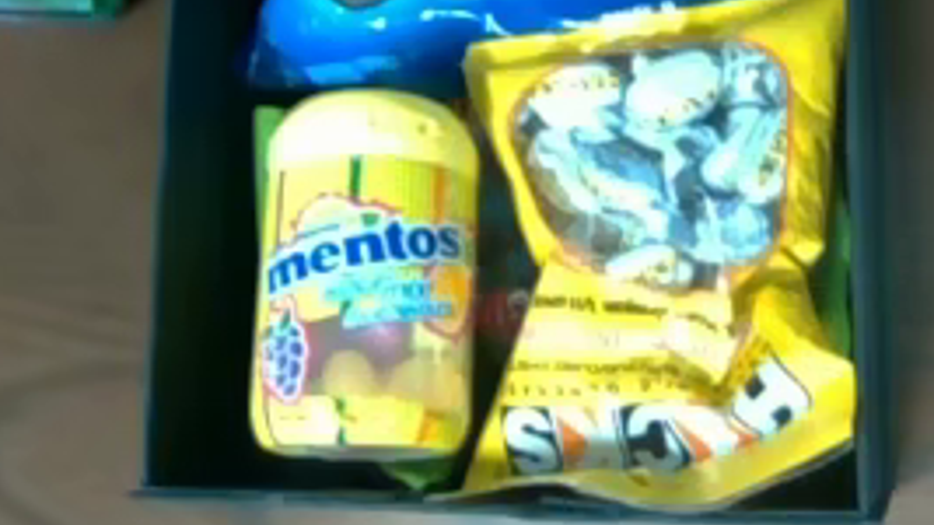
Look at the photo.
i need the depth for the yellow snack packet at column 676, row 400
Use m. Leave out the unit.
0.286
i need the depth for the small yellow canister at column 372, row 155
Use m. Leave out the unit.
0.292
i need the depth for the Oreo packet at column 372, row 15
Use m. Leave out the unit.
0.345
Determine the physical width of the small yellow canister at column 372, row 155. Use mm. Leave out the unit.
53
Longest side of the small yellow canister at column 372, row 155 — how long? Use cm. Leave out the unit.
9.4
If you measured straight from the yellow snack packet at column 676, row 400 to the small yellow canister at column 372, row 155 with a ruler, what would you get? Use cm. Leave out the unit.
9.9
